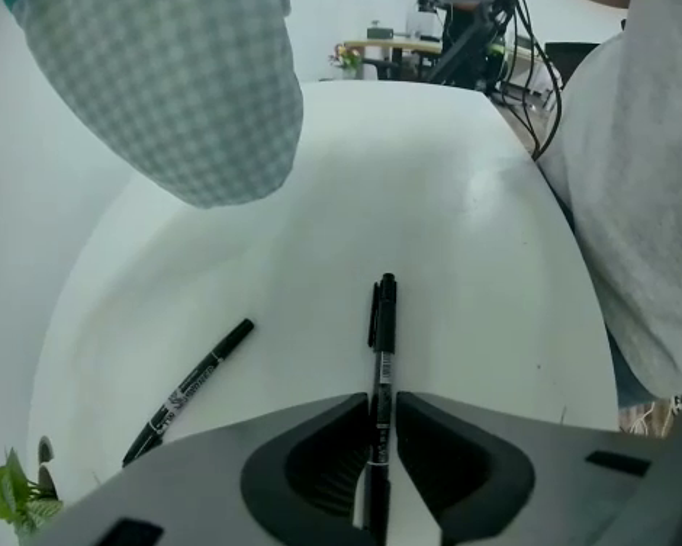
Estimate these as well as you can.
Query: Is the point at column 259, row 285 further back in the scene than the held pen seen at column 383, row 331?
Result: yep
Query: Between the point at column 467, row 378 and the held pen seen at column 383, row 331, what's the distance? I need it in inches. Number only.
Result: 2.0
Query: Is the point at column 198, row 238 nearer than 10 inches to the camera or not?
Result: yep
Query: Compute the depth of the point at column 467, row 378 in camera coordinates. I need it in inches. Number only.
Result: 3.7
